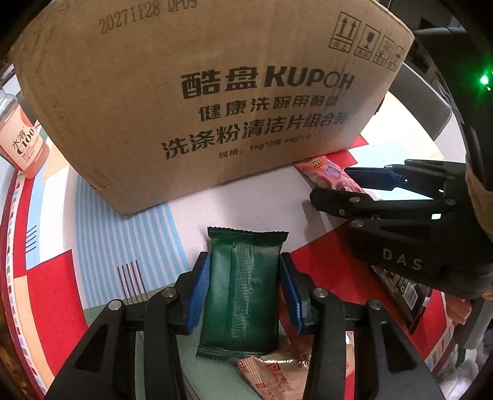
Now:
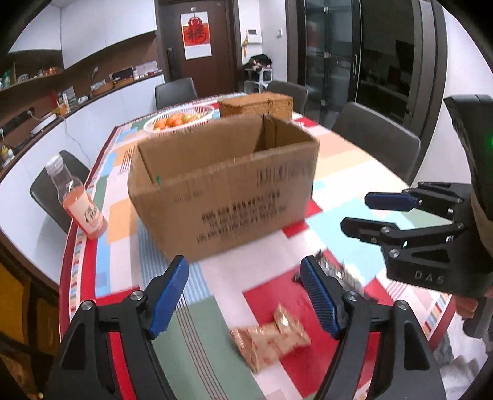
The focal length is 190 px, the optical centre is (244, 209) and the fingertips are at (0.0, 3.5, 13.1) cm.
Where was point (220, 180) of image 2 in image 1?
out of view
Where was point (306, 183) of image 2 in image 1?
[383, 90]
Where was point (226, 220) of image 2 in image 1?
[242, 107]
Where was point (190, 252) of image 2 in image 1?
[151, 179]
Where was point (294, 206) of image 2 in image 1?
[354, 123]
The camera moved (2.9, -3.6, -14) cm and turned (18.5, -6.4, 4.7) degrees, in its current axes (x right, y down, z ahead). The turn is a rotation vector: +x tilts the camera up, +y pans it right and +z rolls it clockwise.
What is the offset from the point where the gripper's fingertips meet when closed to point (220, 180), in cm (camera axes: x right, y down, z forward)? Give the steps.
Same point in image 1: out of view, so can't triangulate
Estimated depth ≈ 19.3 cm
Right of the camera = (x - centre x) × depth / focal length = (220 - 244) × 19.3 / 190 = -2.4 cm
Down from the camera = (y - centre y) × depth / focal length = (180 - 209) × 19.3 / 190 = -2.9 cm
From the fingertips = (right, down, depth) - fingertips = (-2.4, -2.9, 19.3) - (0.0, 3.5, 13.1) = (-2.4, -6.4, 6.2) cm
Between the fingers? no
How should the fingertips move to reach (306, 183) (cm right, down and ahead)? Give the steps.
Same point in image 1: (383, 90)
Lens distortion: too large to triangulate
Estimated depth ≈ 25.2 cm
Right of the camera ≈ 8.7 cm
Down from the camera ≈ -3.5 cm
From the fingertips = (right, down, depth) - fingertips = (8.7, -3.5, 25.2) - (0.0, 3.5, 13.1) = (8.7, -7.0, 12.1) cm
Between the fingers? no
